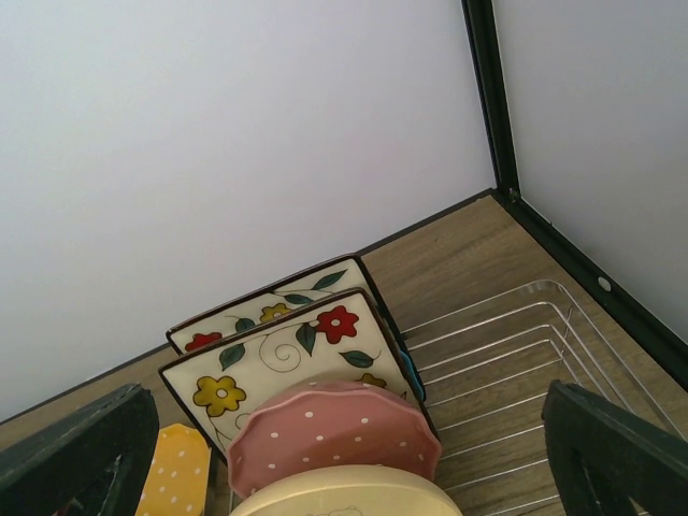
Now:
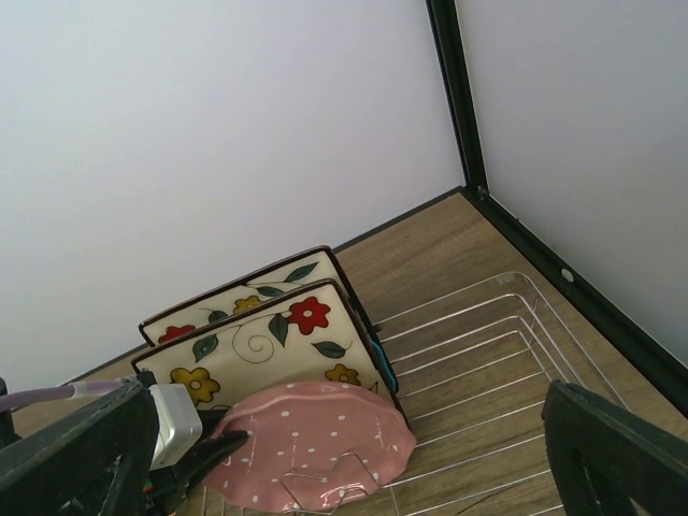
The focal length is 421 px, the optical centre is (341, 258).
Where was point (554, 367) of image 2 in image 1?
[591, 380]
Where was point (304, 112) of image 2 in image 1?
[332, 114]
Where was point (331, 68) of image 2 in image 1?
[360, 69]
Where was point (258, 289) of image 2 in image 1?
[285, 297]
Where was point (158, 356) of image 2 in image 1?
[185, 364]
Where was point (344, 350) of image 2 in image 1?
[372, 360]
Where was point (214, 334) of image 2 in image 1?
[241, 343]
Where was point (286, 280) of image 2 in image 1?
[314, 287]
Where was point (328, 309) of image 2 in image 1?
[356, 318]
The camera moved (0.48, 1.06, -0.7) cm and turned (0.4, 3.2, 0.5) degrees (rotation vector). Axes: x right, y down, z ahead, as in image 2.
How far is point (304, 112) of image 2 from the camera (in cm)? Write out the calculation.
In image 1: (332, 114)
Lens distortion: small
Without the rotation = (332, 114) rotated by (-0.4, -3.2, -0.5) degrees = (307, 117)
Shift in y = 117 - 112 = 5 px, too small to triangulate
Estimated depth ~ 63.8 cm
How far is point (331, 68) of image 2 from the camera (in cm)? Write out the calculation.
In image 1: (360, 69)
Lens distortion: small
Without the rotation = (360, 69) rotated by (-0.4, -3.2, -0.5) degrees = (335, 73)
Shift in y = 73 - 68 = 5 px, too small to triangulate
Estimated depth ~ 61.1 cm
